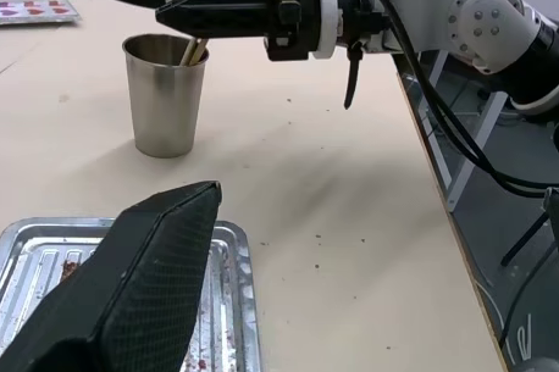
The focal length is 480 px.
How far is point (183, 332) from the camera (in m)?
0.081
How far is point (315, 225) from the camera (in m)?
0.350
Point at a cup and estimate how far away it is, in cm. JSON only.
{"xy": [164, 89], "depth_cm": 35.4}
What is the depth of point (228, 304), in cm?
26.8
